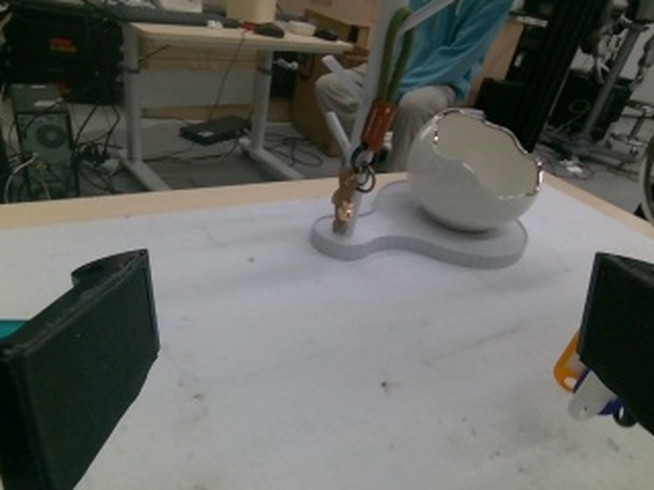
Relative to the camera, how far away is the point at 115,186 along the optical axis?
5.623 ft

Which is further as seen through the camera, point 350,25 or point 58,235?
point 350,25

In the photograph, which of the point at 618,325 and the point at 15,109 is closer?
the point at 618,325

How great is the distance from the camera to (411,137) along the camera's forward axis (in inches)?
57.80

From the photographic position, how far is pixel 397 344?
31.8cm

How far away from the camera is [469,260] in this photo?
1.388ft

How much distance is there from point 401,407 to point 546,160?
3.293m

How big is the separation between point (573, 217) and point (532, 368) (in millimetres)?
343

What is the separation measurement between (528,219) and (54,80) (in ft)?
8.547

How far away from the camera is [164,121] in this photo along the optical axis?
2433 millimetres

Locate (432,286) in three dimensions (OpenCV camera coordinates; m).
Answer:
(0.091, 0.036, 0.386)

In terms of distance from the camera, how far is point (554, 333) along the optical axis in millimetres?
362

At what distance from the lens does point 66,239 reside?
0.352 meters

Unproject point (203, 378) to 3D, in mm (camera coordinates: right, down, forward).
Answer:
(-73, 79, 262)

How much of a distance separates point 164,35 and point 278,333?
3.952 feet

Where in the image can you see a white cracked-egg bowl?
[473, 170]

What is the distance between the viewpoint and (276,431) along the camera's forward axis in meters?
0.242

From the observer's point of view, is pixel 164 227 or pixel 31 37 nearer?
pixel 164 227
